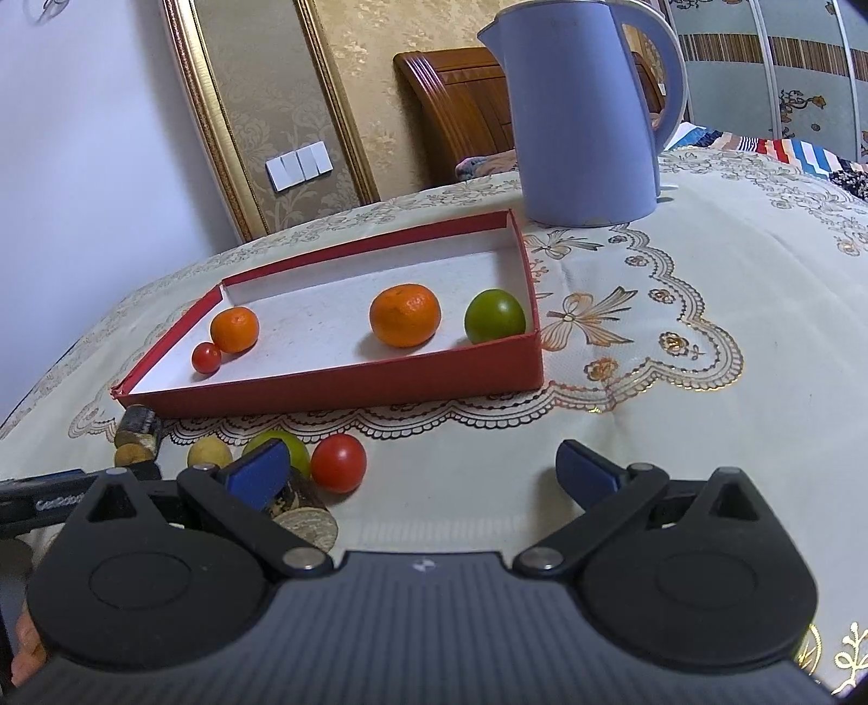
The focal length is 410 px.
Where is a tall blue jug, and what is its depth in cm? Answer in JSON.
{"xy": [589, 145], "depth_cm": 31.9}
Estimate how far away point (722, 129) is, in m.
2.269
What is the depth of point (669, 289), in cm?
23.2
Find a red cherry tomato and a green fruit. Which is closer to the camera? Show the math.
Red cherry tomato: at (339, 461), depth ≈ 16.8 cm
Green fruit: at (495, 314), depth ≈ 21.3 cm
Depths: 16.8 < 21.3
Answer: red cherry tomato
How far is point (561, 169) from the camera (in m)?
0.343
